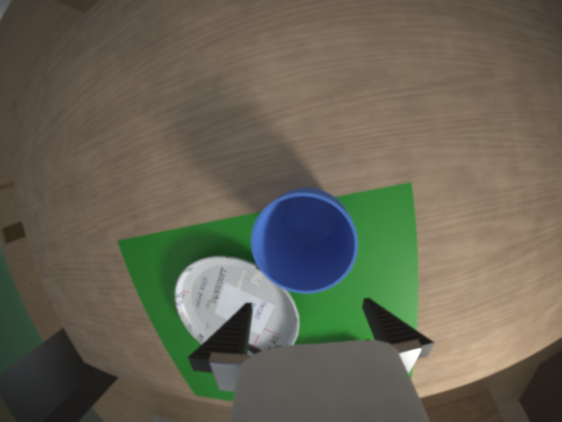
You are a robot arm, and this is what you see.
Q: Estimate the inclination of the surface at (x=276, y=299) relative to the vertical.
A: roughly 90°
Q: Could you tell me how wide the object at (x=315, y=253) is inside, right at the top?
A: roughly 9 centimetres
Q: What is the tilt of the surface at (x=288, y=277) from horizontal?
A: roughly 89°
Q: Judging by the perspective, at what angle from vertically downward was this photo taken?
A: roughly 17°
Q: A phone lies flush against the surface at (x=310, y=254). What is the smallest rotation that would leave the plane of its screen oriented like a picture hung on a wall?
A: roughly 15°
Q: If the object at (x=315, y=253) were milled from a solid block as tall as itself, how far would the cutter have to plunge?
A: roughly 9 centimetres
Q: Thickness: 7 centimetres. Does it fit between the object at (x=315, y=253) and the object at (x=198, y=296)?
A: no
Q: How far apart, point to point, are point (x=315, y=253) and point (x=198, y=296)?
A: roughly 20 centimetres
